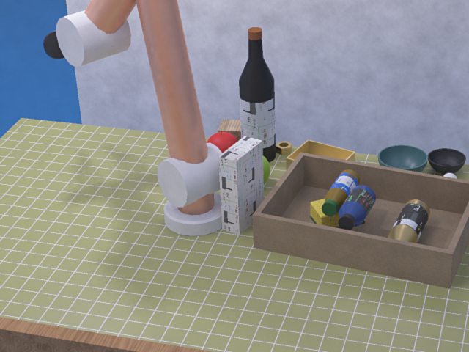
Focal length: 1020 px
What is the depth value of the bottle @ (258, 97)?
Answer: about 2.17m
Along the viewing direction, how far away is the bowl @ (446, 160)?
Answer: about 2.21m
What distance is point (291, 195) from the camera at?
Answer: about 2.09m
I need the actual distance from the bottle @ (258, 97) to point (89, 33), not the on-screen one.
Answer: about 0.43m
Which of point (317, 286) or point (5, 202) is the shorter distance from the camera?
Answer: point (317, 286)
